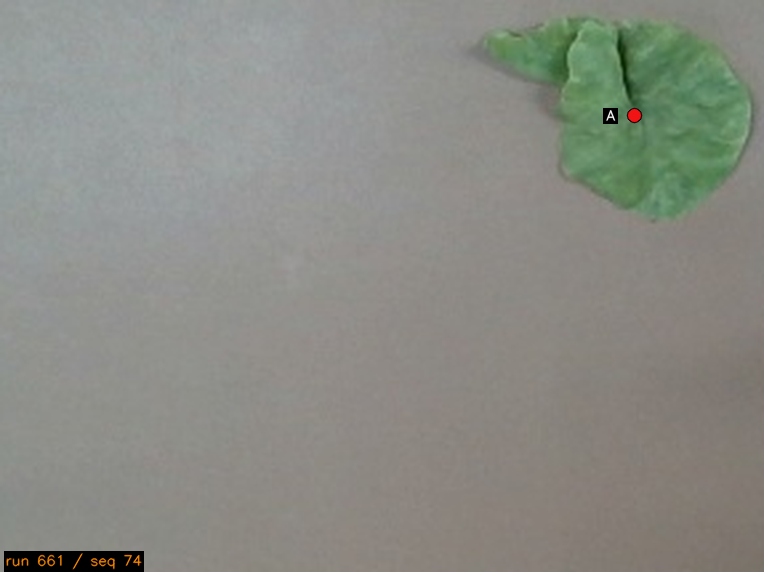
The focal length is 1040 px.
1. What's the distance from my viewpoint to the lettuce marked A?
56.5 centimetres.
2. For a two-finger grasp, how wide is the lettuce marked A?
9.6 centimetres.
